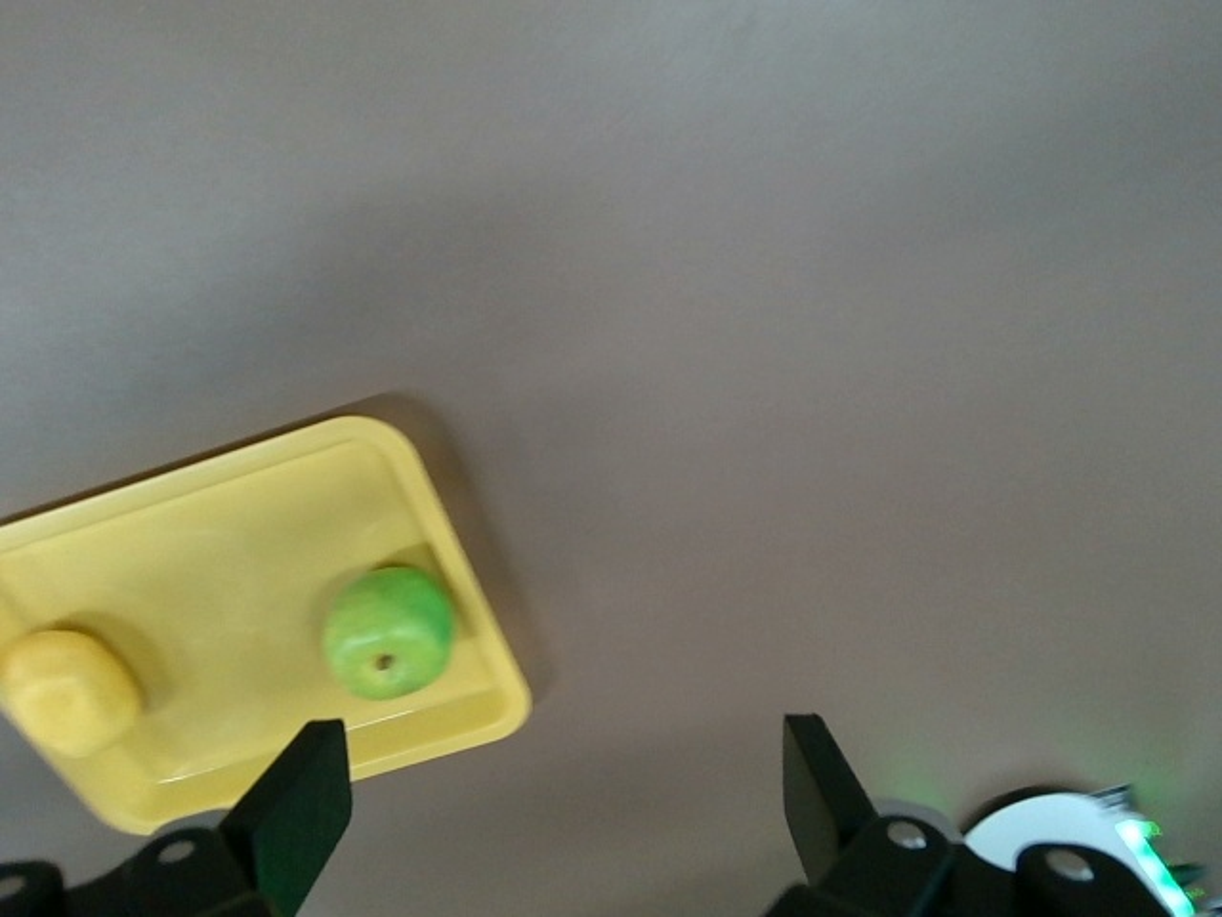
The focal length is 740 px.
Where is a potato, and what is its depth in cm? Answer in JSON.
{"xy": [67, 692], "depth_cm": 47.9}
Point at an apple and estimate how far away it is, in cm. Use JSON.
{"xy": [390, 631], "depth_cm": 44.4}
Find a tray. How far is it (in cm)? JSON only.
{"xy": [210, 554], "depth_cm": 48.5}
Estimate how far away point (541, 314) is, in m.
0.436
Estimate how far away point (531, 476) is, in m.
0.480
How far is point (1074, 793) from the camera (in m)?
0.643
